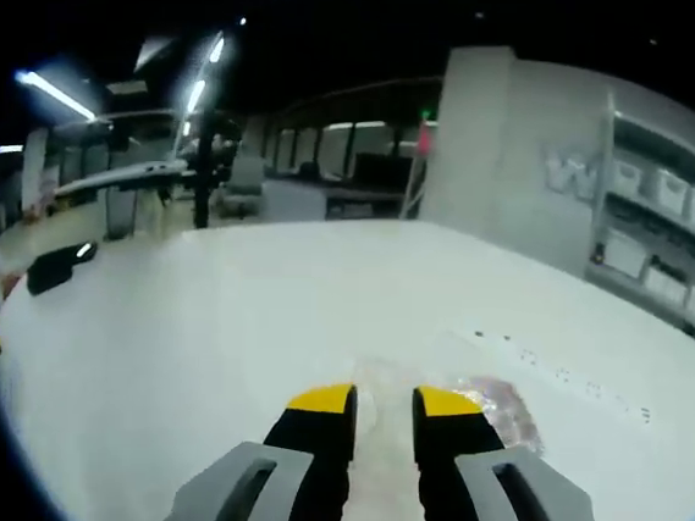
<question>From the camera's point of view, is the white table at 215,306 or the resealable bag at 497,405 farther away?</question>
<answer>The white table, by depth.</answer>
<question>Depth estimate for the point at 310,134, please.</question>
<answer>About 429.8 cm from the camera.</answer>
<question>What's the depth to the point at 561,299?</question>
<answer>Roughly 38.0 cm from the viewpoint.</answer>
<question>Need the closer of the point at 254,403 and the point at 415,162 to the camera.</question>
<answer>The point at 254,403, by the look of it.</answer>
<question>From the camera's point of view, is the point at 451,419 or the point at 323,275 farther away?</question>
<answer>The point at 323,275.</answer>
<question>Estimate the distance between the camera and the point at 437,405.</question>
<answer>Close to 8.4 cm.</answer>
